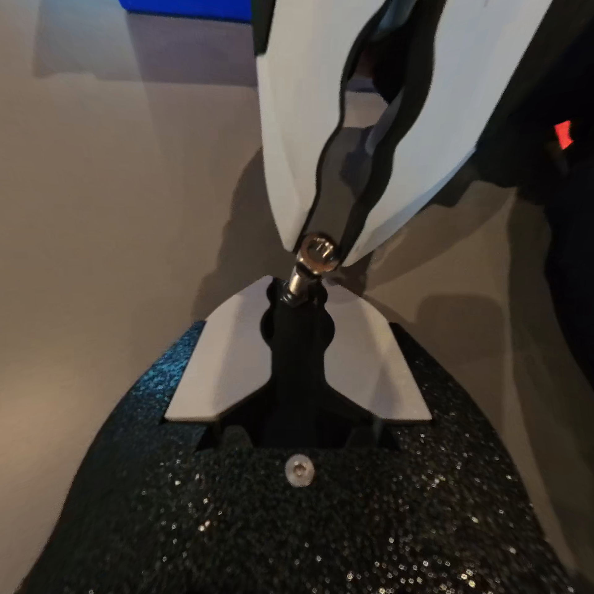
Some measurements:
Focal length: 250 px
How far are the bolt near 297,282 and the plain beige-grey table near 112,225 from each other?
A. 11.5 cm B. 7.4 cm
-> A
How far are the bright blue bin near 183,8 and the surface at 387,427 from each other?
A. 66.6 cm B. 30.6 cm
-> B
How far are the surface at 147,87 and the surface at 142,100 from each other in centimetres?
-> 1.2 cm.
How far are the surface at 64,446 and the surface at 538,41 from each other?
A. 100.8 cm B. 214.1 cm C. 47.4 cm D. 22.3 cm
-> D
